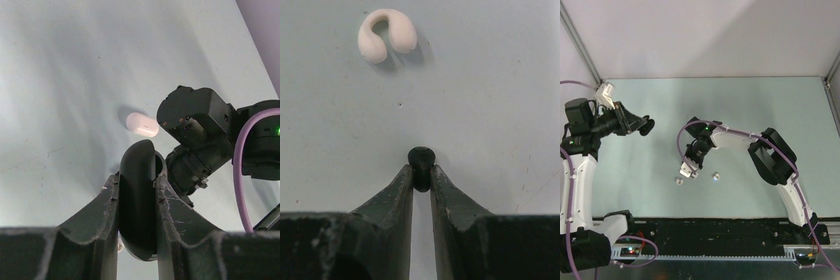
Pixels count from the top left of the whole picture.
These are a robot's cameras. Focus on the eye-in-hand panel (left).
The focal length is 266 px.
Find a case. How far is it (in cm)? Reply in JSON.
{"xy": [138, 215], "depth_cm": 12.6}
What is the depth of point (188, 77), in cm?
62.4
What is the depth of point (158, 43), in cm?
59.9
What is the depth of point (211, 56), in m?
0.696
